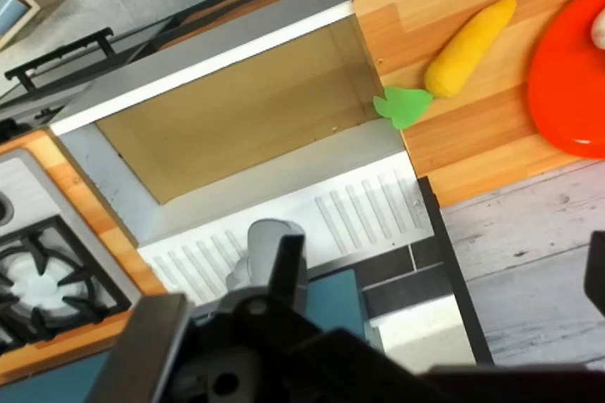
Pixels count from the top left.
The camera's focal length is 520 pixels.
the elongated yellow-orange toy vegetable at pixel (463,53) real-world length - 10.0 cm
